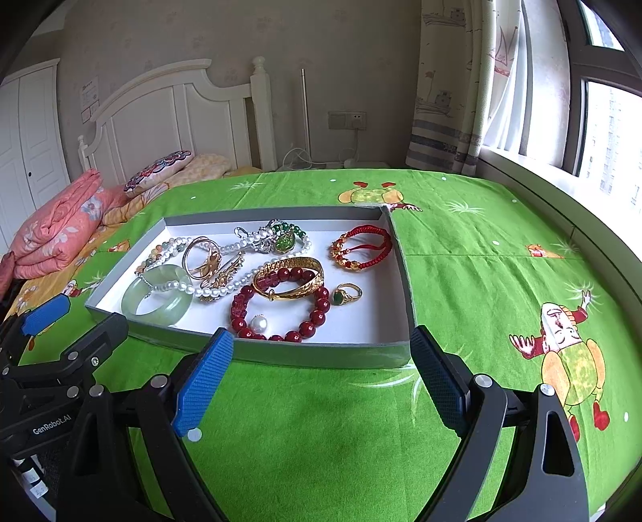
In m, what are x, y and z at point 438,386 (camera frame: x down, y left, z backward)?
(0.044, -0.042, -0.076)

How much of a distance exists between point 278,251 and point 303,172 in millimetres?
282

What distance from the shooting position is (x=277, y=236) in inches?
9.99

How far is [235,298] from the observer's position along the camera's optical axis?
0.611 feet

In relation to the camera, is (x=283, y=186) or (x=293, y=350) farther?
(x=283, y=186)

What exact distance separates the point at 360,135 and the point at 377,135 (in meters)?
0.08

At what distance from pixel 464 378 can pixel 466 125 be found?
69.3 centimetres

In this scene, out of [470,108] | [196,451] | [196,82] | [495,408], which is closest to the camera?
[495,408]

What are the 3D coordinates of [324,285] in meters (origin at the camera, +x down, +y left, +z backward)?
(0.017, -0.001, -0.210)

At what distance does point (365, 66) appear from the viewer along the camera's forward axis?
825mm

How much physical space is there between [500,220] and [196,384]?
1.306 feet

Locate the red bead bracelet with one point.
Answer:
(281, 309)

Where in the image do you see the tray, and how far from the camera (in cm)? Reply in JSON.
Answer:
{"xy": [401, 281], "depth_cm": 17.7}

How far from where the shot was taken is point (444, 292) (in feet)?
0.65

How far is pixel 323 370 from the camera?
150 mm

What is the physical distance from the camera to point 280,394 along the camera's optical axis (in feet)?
0.45

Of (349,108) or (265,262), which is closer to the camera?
(265,262)

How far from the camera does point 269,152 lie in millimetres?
1074

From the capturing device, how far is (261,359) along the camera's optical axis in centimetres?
14.7
